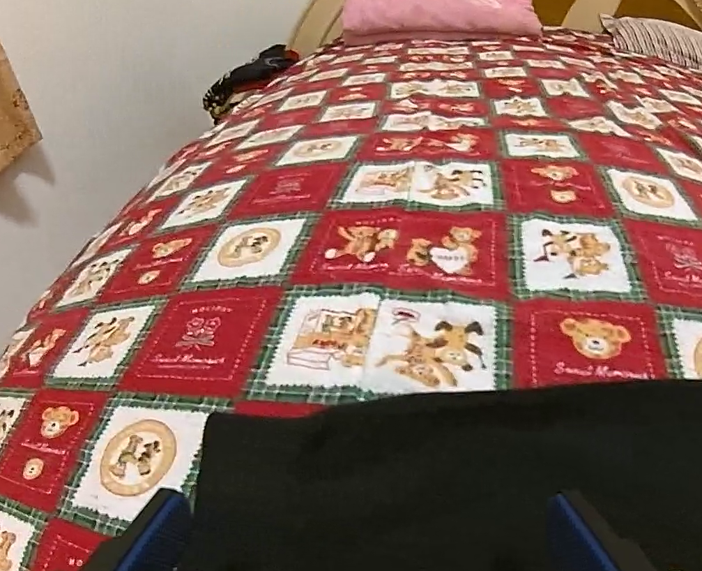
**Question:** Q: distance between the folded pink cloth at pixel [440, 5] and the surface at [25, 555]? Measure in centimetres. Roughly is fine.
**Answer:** I get 131 centimetres.

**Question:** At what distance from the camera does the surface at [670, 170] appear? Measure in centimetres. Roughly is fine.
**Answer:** About 33 centimetres.

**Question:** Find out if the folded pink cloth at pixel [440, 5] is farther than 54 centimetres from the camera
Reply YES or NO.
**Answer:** YES

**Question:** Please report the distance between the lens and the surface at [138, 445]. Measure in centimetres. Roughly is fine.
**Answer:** The camera is 21 centimetres from the surface at [138, 445].

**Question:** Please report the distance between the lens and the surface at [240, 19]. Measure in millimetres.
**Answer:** Roughly 1457 millimetres.

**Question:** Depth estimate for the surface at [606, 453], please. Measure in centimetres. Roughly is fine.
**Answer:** That's 15 centimetres.

